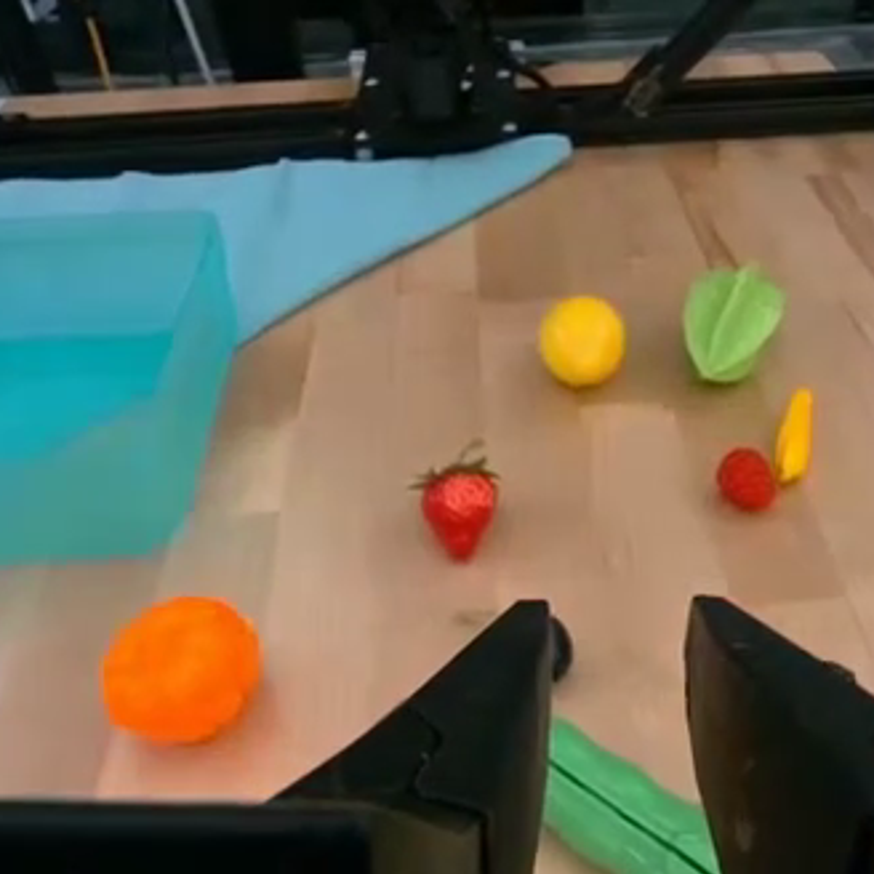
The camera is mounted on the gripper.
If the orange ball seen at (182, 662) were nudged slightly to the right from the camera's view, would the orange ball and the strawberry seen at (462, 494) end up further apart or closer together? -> closer together
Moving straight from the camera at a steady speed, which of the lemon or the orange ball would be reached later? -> the lemon
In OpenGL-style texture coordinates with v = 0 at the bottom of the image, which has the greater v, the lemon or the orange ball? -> the lemon
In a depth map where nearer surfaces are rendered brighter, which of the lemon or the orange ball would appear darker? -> the lemon
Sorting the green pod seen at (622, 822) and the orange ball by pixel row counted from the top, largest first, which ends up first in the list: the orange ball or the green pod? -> the green pod
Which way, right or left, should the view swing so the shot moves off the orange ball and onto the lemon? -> right
